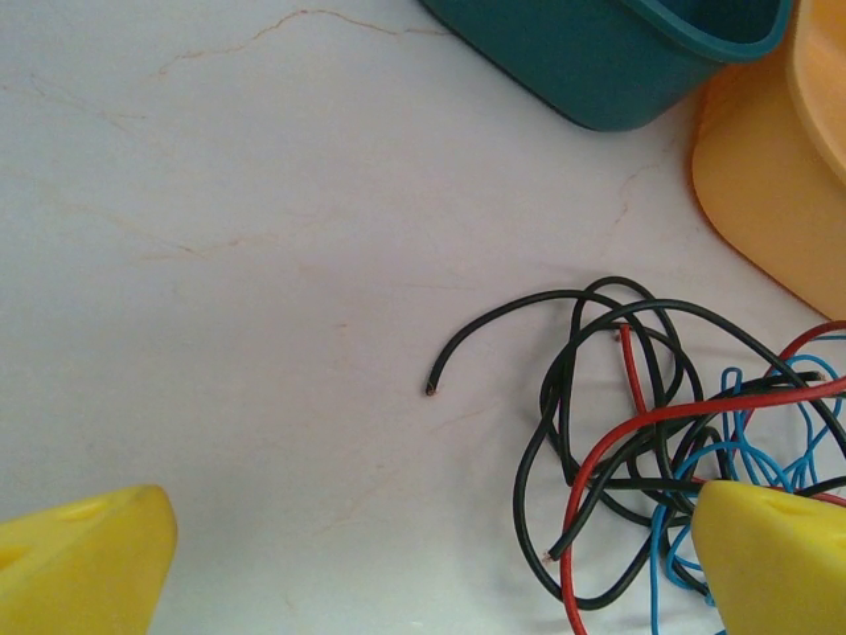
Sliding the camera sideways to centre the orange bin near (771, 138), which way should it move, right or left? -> Right.
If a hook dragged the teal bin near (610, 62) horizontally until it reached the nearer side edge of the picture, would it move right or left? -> Right.
